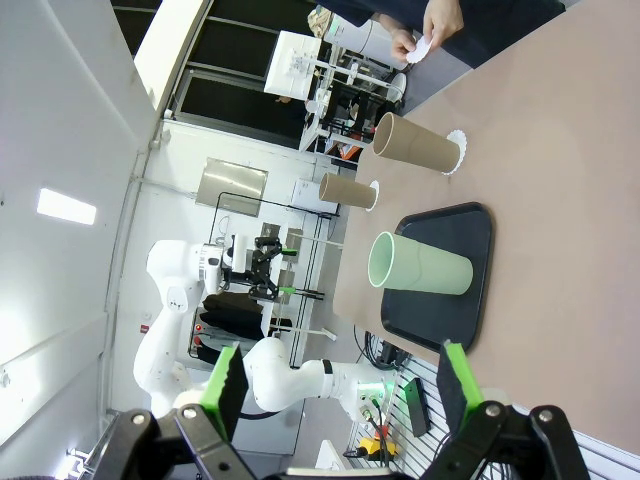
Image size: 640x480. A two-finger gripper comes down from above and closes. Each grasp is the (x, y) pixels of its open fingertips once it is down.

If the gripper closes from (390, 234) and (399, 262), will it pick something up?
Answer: Yes

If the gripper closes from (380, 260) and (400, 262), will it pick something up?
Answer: Yes

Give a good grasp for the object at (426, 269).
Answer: [[396, 292], [407, 233]]

